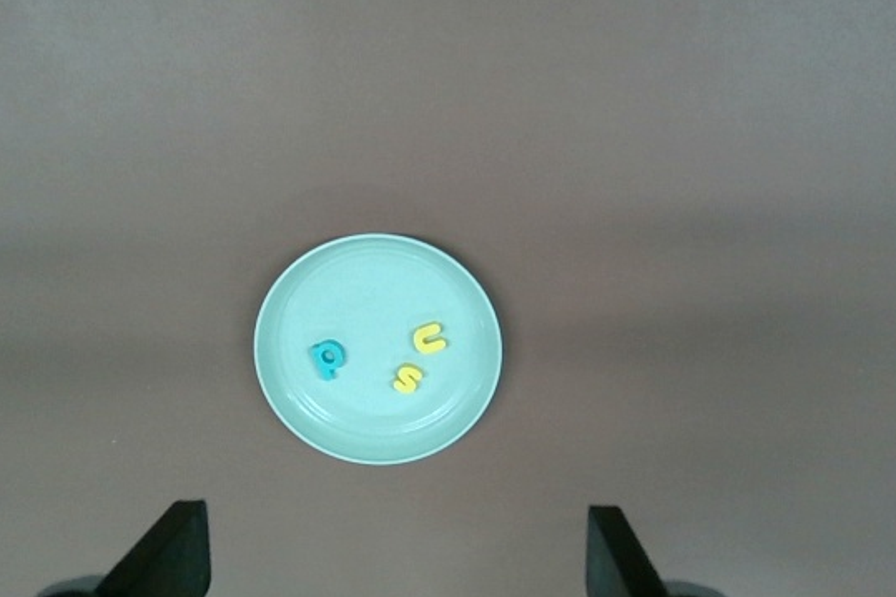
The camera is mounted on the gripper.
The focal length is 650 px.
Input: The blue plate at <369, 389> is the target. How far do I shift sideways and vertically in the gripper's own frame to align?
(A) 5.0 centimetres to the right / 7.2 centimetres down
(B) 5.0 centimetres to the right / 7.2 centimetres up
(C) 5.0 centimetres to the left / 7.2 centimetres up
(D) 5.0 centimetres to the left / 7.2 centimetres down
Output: D
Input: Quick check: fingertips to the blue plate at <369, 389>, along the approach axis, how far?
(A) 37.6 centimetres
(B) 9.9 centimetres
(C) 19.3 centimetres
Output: A
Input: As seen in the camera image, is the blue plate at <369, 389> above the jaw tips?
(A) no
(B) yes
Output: B
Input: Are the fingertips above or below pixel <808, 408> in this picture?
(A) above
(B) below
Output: B
